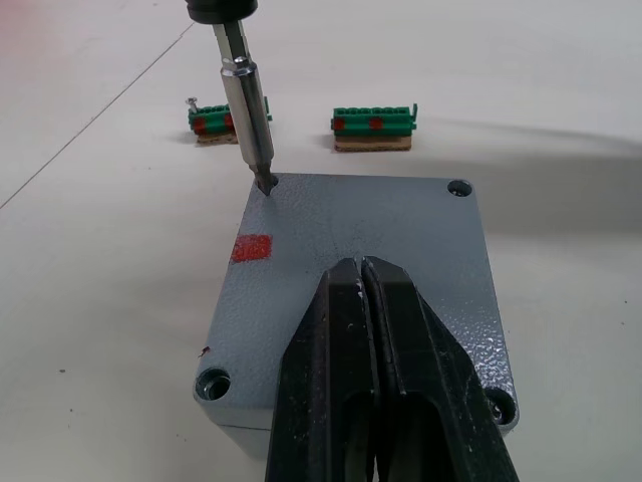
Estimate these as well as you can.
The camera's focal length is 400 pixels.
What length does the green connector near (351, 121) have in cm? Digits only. 4.8
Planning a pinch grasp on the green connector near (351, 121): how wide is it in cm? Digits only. 1.5
